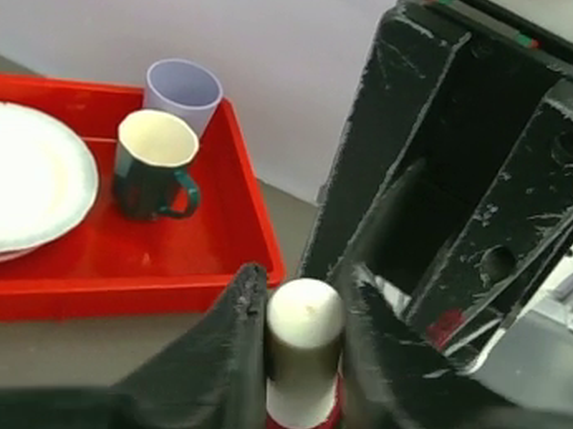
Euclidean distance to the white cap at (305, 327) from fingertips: 3.4 cm
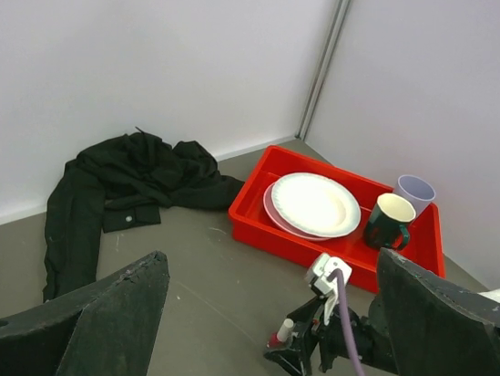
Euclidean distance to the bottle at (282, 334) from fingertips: 41.7 cm
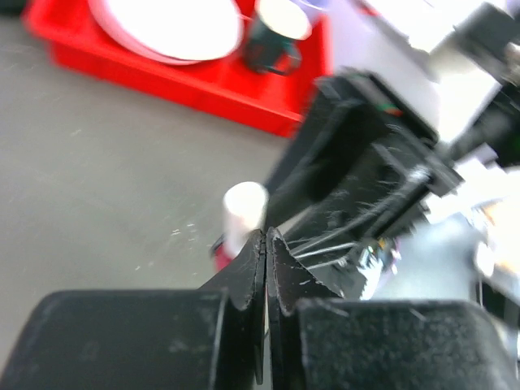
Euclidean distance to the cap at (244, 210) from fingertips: 2.4 cm
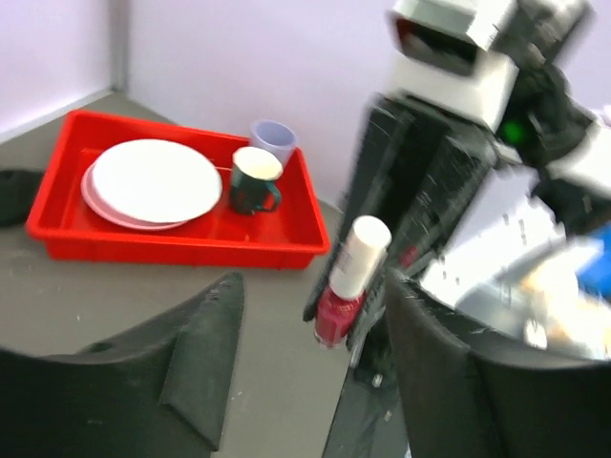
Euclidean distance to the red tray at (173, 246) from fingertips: 44.6 cm
